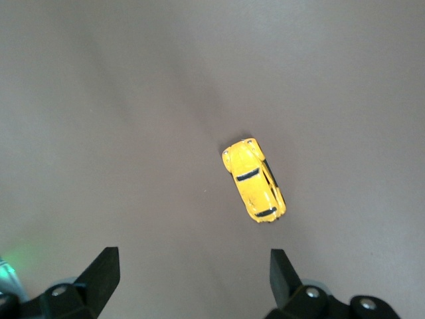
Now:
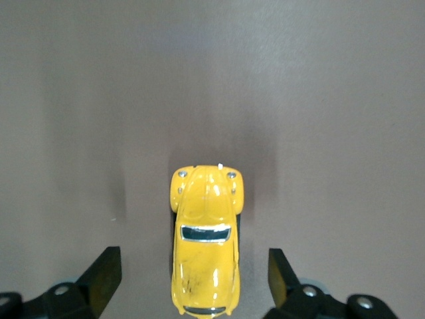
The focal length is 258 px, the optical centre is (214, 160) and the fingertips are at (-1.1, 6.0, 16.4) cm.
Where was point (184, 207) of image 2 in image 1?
[233, 167]
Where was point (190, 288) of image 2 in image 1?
[252, 203]
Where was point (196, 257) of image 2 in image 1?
[248, 187]
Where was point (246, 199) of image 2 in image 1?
[263, 150]
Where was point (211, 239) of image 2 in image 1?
[251, 176]
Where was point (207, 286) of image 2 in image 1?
[260, 199]
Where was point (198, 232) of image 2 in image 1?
[244, 176]
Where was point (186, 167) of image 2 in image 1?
[226, 148]
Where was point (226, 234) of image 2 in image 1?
[257, 171]
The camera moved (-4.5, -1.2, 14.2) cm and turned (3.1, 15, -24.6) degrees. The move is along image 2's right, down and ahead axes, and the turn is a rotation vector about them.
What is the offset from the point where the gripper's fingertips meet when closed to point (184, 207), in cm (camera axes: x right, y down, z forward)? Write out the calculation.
Match in image 1: (233, 167)
Lens distortion: small
Without the rotation = (233, 167) rotated by (-3.1, -15, 24.6) degrees = (159, 174)
Parallax in y = 174 - 207 = -33 px
Pixels from centre = 174 - 160 = 14 px
Depth = (focal length * move down - pixels from centre * move ahead) / parallax = (258 * (-1.2) - 14 * 14.2) / (-33) = (-309.6 - 198.8) / (-33) = -508.4 / (-33) = 15.4 cm
Right of the camera = (x - centre x) * depth / focal length = (184 - 214) * 15.4 / 258 = -1.8 cm
Down from the camera = (y - centre y) * depth / focal length = (207 - 160) * 15.4 / 258 = 2.8 cm
From the fingertips = (right, down, depth) - fingertips = (-1.8, 2.8, 15.4) - (-1.1, 6.0, 16.4) = (-0.7, -3.2, -1.0) cm
Would closing now pinch that exact spot? no
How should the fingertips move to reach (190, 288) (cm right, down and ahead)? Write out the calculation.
Match in image 1: (252, 203)
Lens distortion: small
Without the rotation = (252, 203) rotated by (-3.1, -15, 24.6) degrees = (161, 215)
Parallax in y = 215 - 288 = -73 px
Pixels from centre = 215 - 160 = 55 px
Depth = (focal length * move down - pixels from centre * move ahead) / parallax = (258 * (-1.2) - 55 * 14.2) / (-73) = (-309.6 - 781) / (-73) = -1090.6 / (-73) = 14.9 cm
Right of the camera = (x - centre x) * depth / focal length = (190 - 214) * 14.9 / 258 = -1.4 cm
Down from the camera = (y - centre y) * depth / focal length = (288 - 160) * 14.9 / 258 = 7.4 cm
From the fingertips = (right, down, depth) - fingertips = (-1.4, 7.4, 14.9) - (-1.1, 6.0, 16.4) = (-0.3, 1.4, -1.5) cm
Would closing now pinch that exact spot? maybe
